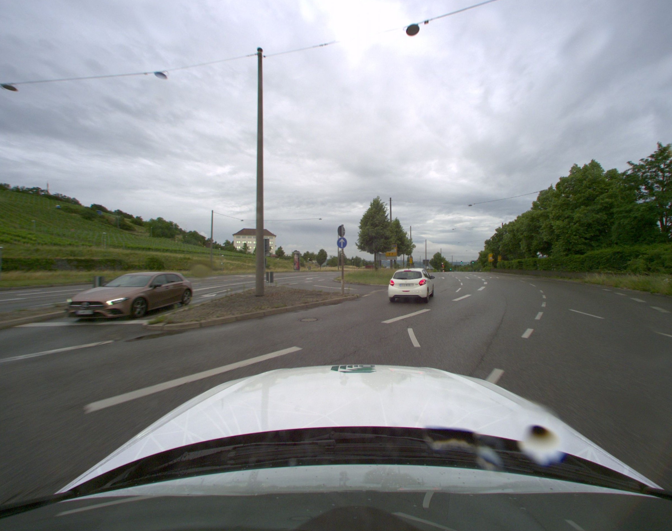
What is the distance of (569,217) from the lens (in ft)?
97.3

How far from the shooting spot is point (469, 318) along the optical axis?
7.60 m

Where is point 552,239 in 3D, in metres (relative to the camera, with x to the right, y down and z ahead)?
(28.51, -3.40, 33.94)

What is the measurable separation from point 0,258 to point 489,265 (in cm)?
9530

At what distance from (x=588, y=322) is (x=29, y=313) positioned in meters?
16.5

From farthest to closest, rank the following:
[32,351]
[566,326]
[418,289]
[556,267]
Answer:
1. [556,267]
2. [418,289]
3. [566,326]
4. [32,351]

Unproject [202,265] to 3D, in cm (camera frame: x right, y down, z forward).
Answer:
(-3168, -10, 6615)

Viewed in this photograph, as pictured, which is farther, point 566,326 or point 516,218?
point 516,218

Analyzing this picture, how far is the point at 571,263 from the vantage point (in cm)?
2809

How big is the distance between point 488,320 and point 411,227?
65171mm

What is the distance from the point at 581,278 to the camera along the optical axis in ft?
80.6

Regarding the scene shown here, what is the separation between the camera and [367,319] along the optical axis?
7.75m

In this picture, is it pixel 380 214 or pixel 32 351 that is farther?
pixel 380 214

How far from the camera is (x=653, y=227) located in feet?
72.8

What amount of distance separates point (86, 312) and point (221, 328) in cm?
408

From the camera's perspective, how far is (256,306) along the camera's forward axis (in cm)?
979

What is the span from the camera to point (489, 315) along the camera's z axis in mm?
8048

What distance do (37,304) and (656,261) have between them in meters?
34.7

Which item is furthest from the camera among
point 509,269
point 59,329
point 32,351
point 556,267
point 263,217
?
point 509,269

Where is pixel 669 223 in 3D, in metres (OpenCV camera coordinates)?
(28.17, -3.46, 21.23)

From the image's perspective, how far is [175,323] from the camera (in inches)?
288

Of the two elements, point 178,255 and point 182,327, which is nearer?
point 182,327

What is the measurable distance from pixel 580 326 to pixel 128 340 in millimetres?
10796
